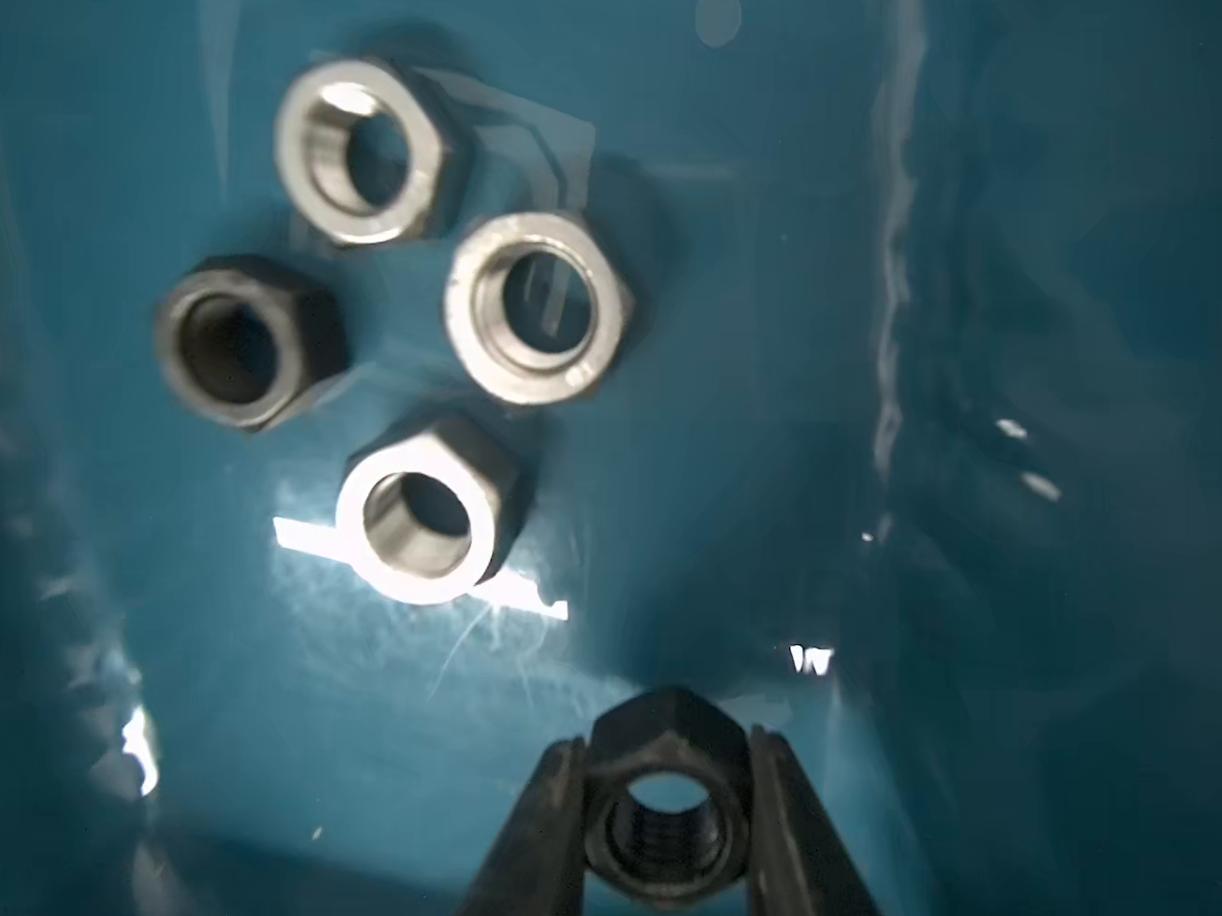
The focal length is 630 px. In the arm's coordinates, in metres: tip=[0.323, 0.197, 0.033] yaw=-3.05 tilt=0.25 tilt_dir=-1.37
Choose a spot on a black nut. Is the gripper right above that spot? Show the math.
Black nut: at (668, 859)
Where the gripper would land: (679, 771)
Offset right in the picture: about -0.002 m
Offset up in the picture: about -0.006 m
Picture right, in the arm's axes = (cos(yaw), sin(yaw)) = (cos(-3.05), sin(-3.05)) = (-0.996, -0.091)
Picture up, in the arm's axes = (-sin(yaw), cos(yaw)) = (0.091, -0.996)
Move = offset right * picture right + offset up * picture up = -0.002 * (-0.996, -0.091) + (-0.006) * (0.091, -0.996) = (0.001, 0.006) m
Target = tip + move = (0.323, 0.197) + (0.001, 0.006) = (0.324, 0.203) m
Distance to move = sqrt(0.001^2 + 0.006^2) = 0.006 m
Lined up (within 0.02 m)? 0.006 < 0.02, so yes
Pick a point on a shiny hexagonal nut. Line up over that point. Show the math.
Shiny hexagonal nut: at (424, 520)
Where the gripper would land: (679, 771)
Offset right in the picture: about -0.040 m
Offset up in the picture: about 0.033 m
Picture right, in the arm's axes = (cos(yaw), sin(yaw)) = (cos(-3.05), sin(-3.05)) = (-0.996, -0.091)
Picture up, in the arm's axes = (-sin(yaw), cos(yaw)) = (0.091, -0.996)
Move = offset right * picture right + offset up * picture up = -0.040 * (-0.996, -0.091) + 0.033 * (0.091, -0.996) = (0.043, -0.029) m
Target = tip + move = (0.323, 0.197) + (0.043, -0.029) = (0.366, 0.168) m
Distance to move = sqrt(0.043^2 + (-0.029)^2) = 0.052 m
Already lined up (within 0.02 m)? 0.052 >= 0.02, so no
